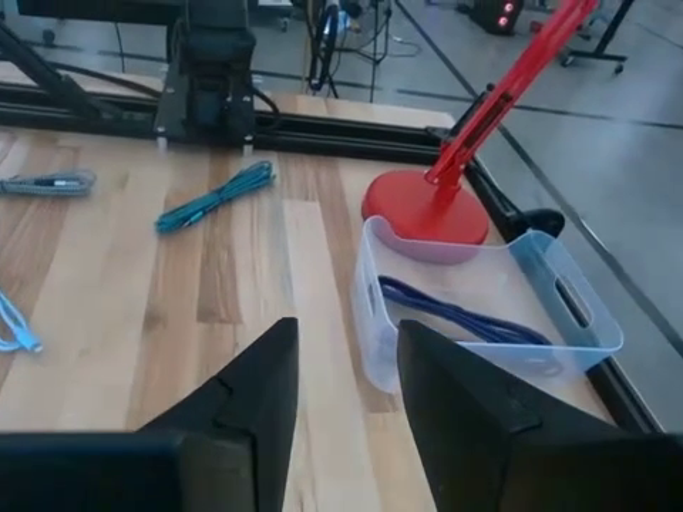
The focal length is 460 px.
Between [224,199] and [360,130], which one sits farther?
[360,130]

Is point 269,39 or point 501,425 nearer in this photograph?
point 501,425

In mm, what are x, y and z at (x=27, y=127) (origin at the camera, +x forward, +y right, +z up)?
(514, -370, 152)

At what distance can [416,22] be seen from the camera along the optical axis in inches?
169.72

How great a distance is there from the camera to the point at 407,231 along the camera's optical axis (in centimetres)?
49.4

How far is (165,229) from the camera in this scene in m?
0.440

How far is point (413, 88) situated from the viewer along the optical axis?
3243mm

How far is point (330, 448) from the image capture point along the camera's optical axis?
32.8cm

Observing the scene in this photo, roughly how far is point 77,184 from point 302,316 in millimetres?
266

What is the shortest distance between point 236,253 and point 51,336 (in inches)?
6.89

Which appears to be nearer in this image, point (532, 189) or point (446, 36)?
point (532, 189)

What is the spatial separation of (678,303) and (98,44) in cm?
314.2

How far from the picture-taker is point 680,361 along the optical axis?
182.1 centimetres

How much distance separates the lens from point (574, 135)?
3.161m

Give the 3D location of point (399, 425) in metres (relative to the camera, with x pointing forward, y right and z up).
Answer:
(0.355, 0.043, -0.130)

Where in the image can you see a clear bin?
(491, 307)

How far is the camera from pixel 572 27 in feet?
1.468

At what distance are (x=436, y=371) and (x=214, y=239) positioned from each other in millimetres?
401
